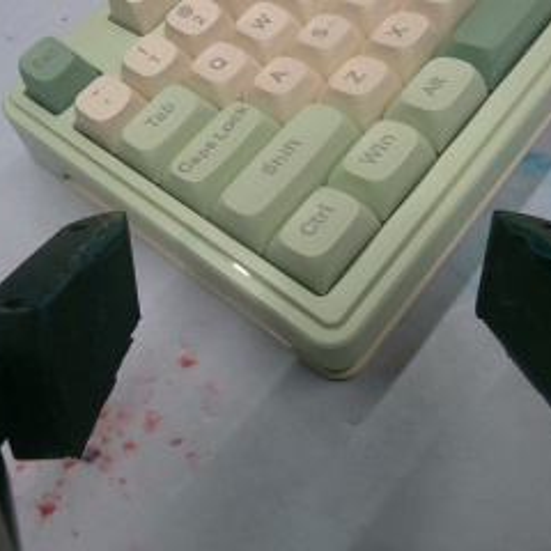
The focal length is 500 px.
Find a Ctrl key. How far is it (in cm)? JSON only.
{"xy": [317, 244], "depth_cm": 10.9}
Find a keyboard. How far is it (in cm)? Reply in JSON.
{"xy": [304, 132], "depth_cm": 12.4}
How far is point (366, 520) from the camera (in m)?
0.109
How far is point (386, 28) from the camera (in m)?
0.134
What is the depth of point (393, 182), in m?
0.115
